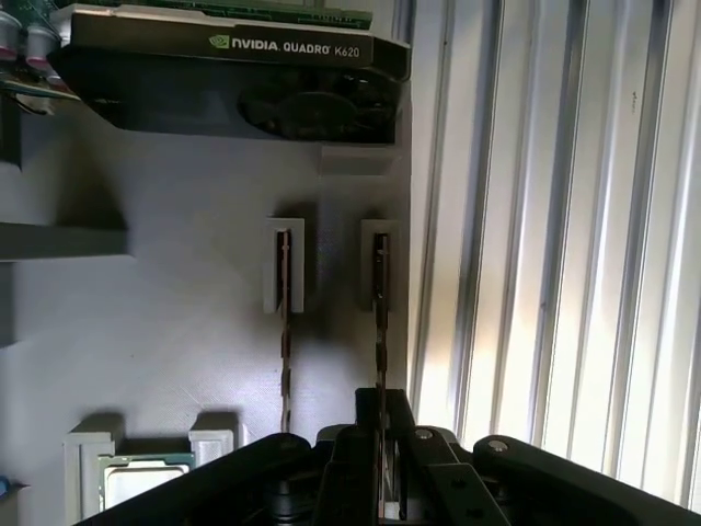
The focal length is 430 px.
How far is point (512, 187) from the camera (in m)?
0.190
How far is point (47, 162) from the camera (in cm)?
16.8
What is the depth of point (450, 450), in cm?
11.0
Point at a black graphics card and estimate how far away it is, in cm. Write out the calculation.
Location: (230, 77)
Endpoints: (50, 61), (401, 91)
Span in the image = √((401 - 50)² + (91 - 61)²) = 352 px
True span ≈ 9.1 cm
Distance = focal length · true span / span in the image = 430 · 9.1 / 352 = 11.1 cm
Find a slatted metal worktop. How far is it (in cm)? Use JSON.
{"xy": [547, 218], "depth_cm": 19.3}
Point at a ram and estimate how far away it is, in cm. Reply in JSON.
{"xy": [380, 318], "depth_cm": 17.4}
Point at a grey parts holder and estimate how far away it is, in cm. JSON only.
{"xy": [271, 283], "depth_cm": 16.3}
